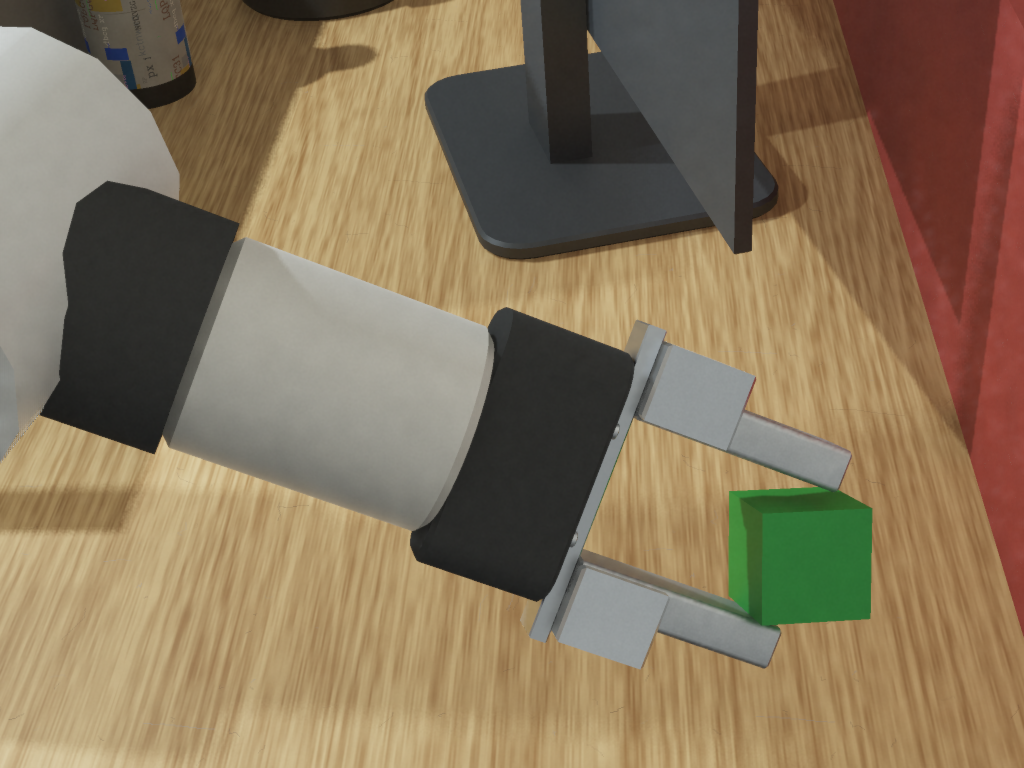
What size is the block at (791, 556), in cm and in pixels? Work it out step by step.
Real span ≈ 4.5 cm
Endpoints: (729, 556), (871, 556)
Span in pixels = 871 - 729 = 142 px
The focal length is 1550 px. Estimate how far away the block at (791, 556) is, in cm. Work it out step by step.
Depth = focal length · real span / span in pixels = 1550 · 4.5 / 142 = 49.1 cm
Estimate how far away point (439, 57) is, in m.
1.040
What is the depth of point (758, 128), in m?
0.928
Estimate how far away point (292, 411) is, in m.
0.418
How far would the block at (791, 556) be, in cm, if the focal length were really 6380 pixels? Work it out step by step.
Depth = focal length · real span / span in pixels = 6380 · 4.5 / 142 = 202.2 cm
